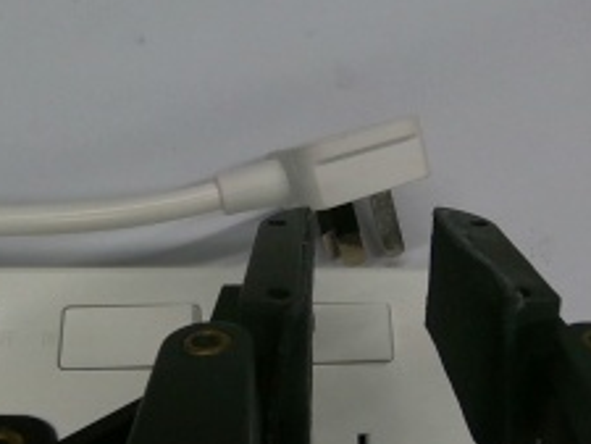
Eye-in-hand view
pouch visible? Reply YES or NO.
NO

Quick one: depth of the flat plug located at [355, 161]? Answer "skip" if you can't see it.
135 mm

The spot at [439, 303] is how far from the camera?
103 mm

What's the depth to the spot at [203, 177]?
168 mm

